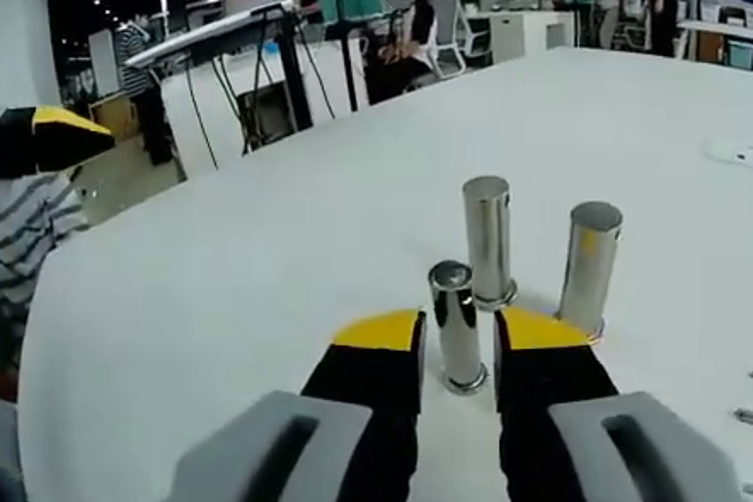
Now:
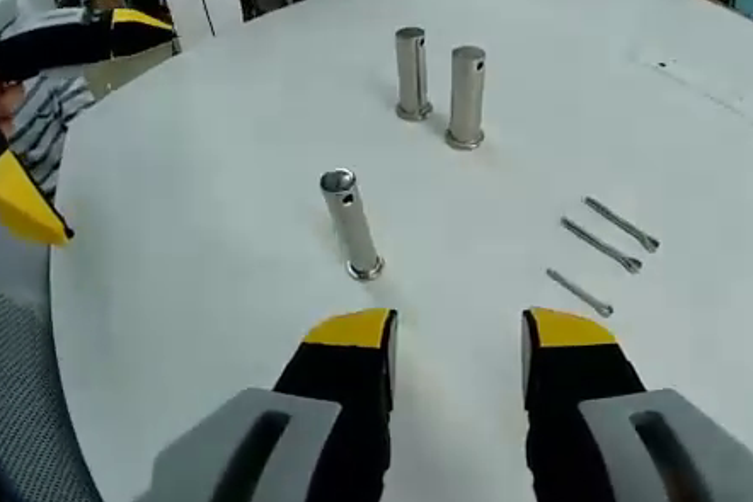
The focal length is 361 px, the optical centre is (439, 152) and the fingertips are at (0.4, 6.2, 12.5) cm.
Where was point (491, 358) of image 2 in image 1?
out of view
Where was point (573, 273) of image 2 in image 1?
out of view
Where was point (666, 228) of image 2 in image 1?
out of view
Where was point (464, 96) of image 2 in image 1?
[588, 275]
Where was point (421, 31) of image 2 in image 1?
[502, 182]
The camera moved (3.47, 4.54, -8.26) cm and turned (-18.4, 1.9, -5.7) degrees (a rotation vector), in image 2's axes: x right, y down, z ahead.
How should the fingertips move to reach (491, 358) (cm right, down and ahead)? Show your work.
Match in image 1: out of view, so can't triangulate
Depth by eye ~ 13.5 cm
Right of the camera ~ 2.2 cm
Down from the camera ~ 8.8 cm
From the fingertips = (right, down, depth) - fingertips = (2.2, 8.8, 13.5) - (0.4, 6.2, 12.5) = (1.8, 2.6, 1.0) cm
Between the fingers? no
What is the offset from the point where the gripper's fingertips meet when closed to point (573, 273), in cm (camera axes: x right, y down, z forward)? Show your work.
Match in image 1: out of view, so can't triangulate
Depth by eye ~ 16.5 cm
Right of the camera ~ 6.7 cm
Down from the camera ~ 6.0 cm
From the fingertips = (right, down, depth) - fingertips = (6.7, 6.0, 16.5) - (0.4, 6.2, 12.5) = (6.3, -0.2, 4.0) cm
Between the fingers? no
